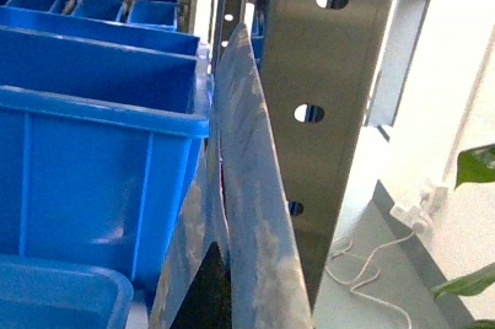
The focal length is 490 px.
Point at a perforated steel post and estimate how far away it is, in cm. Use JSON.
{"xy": [337, 23], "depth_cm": 19.9}
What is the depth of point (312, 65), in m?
0.206
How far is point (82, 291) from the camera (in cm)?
40.7
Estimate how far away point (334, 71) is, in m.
0.206
